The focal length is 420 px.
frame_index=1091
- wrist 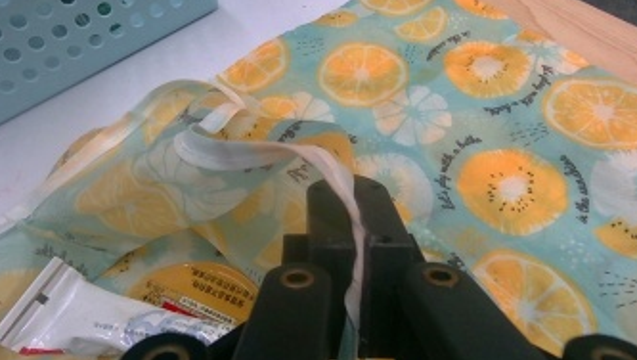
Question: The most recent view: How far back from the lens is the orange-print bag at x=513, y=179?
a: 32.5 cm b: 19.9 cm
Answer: b: 19.9 cm

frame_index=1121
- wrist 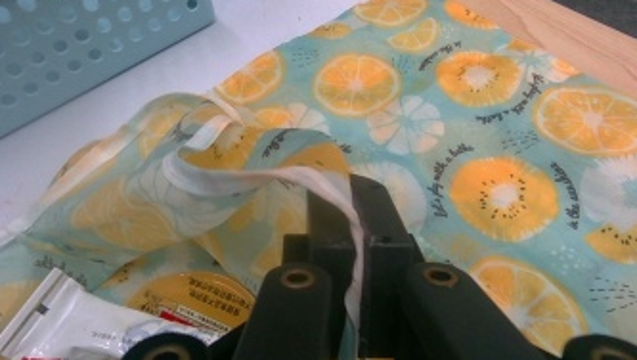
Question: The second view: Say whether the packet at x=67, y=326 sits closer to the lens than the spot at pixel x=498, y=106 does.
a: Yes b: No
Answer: a: Yes

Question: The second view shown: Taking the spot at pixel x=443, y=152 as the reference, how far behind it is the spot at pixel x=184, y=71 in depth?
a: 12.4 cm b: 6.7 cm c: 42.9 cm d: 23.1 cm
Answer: b: 6.7 cm

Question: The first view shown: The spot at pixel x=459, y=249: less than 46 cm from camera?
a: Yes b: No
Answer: a: Yes

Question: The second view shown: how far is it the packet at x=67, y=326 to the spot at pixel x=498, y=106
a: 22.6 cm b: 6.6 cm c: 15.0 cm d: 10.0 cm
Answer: a: 22.6 cm

